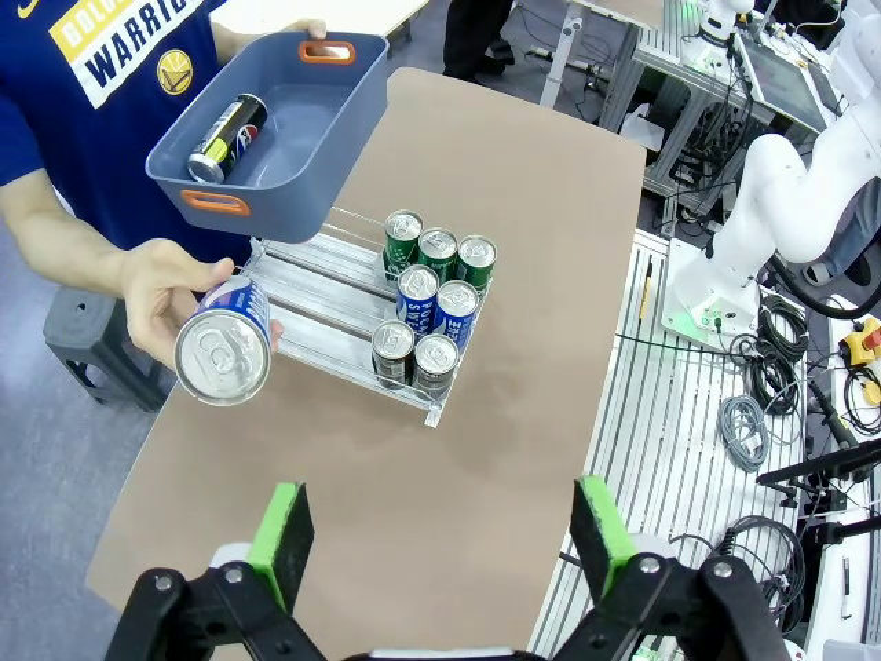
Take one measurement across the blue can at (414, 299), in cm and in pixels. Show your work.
Real span ≈ 4.4 cm
Edges: (398, 297), (434, 302)
Apparent span = √((434 − 398)² + (302 − 297)²) = 36 px
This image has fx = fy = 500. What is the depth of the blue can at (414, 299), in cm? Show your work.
Depth = focal length × real span ÷ apparent span = 500 × 4.4 ÷ 36 = 61.1 cm
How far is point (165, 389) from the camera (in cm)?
152.2
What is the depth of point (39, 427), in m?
1.39
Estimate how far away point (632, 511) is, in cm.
77.8
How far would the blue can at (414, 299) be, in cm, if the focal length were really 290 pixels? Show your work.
Depth = focal length × real span ÷ apparent span = 290 × 4.4 ÷ 36 = 35.4 cm
